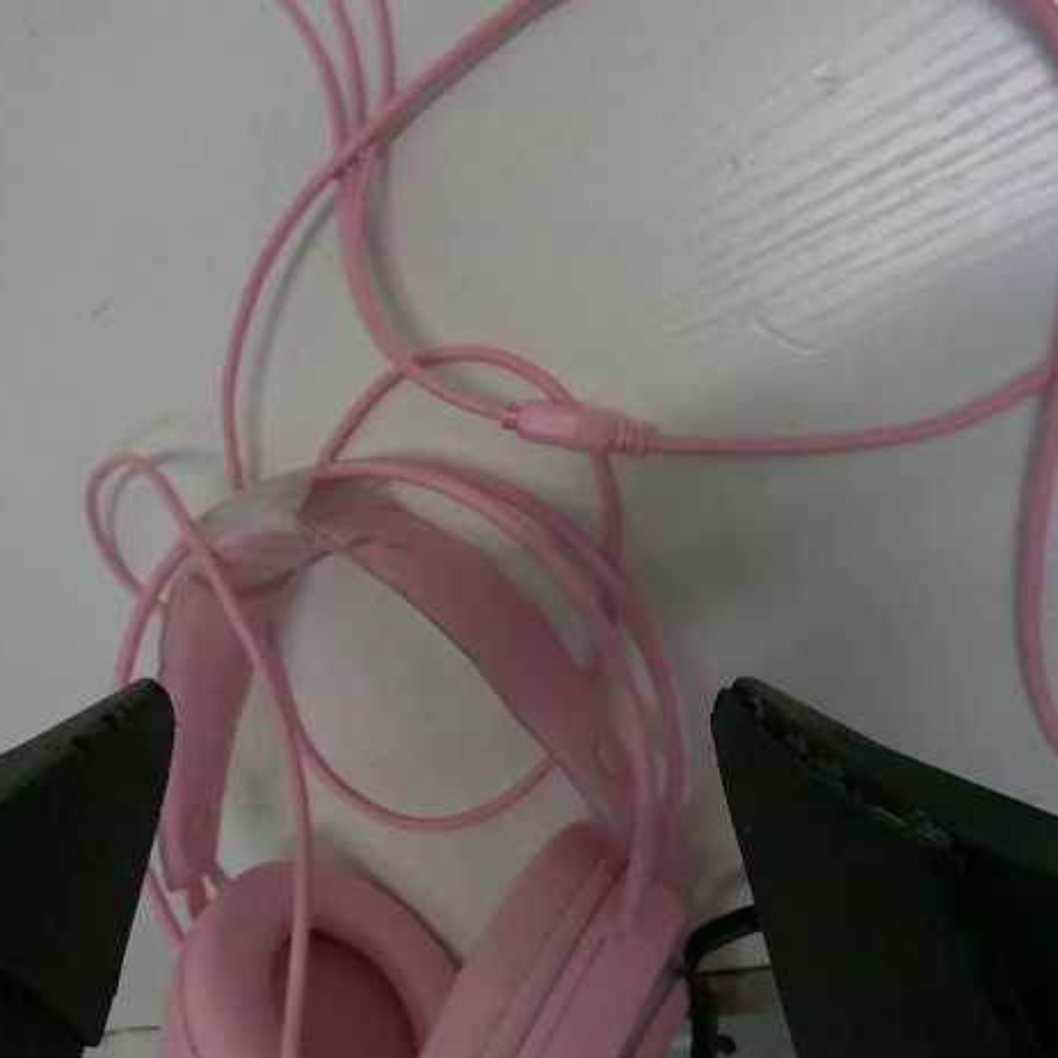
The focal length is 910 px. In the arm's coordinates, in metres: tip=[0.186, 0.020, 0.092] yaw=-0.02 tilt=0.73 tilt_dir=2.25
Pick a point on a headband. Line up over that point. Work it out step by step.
Headband: at (467, 599)
Going straight down, the gripper lands at: (639, 537)
Error right in the picture ≈ -0.037 m
Error up in the picture ≈ -0.015 m
Picture right, in the arm's axes = (cos(yaw), sin(yaw)) = (cos(-0.02), sin(-0.02)) = (1.000, -0.020)
Picture up, in the arm's axes = (-sin(yaw), cos(yaw)) = (0.020, 1.000)
Move = error right × picture right + error up × picture up = -0.037 × (1.000, -0.020) + (-0.015) × (0.020, 1.000) = (-0.037, -0.014) m
New position = tip + move = (0.186, 0.020) + (-0.037, -0.014) = (0.149, 0.006) m
Distance to move = √((-0.037)² + (-0.014)²) = 0.040 m
Lined up before moving (within 0.02 m)? 0.040 ≥ 0.02, so no
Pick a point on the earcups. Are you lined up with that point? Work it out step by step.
Earcups: at (401, 986)
Going straight down, the gripper lands at: (639, 537)
Error right in the picture ≈ -0.065 m
Error up in the picture ≈ -0.159 m
Picture right, in the arm's axes = (cos(yaw), sin(yaw)) = (cos(-0.02), sin(-0.02)) = (1.000, -0.020)
Picture up, in the arm's axes = (-sin(yaw), cos(yaw)) = (0.020, 1.000)
Move = error right × picture right + error up × picture up = -0.065 × (1.000, -0.020) + (-0.159) × (0.020, 1.000) = (-0.068, -0.158) m
New position = tip + move = (0.186, 0.020) + (-0.068, -0.158) = (0.118, -0.138) m
Distance to move = √((-0.068)² + (-0.158)²) = 0.172 m
Lined up (within 0.02 m)? 0.172 ≥ 0.02, so no
